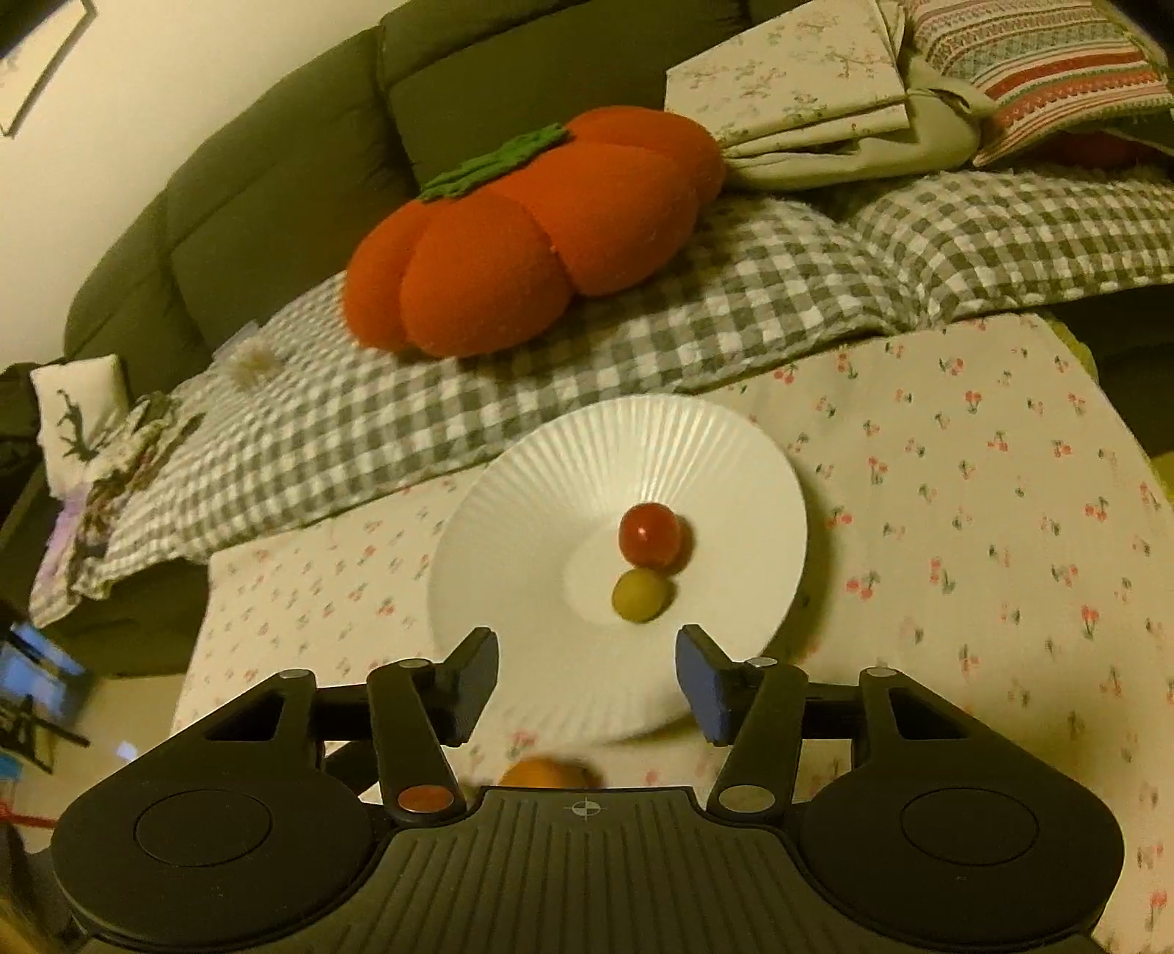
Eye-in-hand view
If a short strip of tape had to go all the way around its width, which is it less likely to reach around, the red tomato-like fruit at (650, 528) or the plate at (527, 561)?
Options: the red tomato-like fruit | the plate
the plate
Would a positive result for the width of the small yellow-green fruit at (642, 591) minus the width of the plate at (527, 561) indicate a calculation mistake?
Options: yes | no
yes
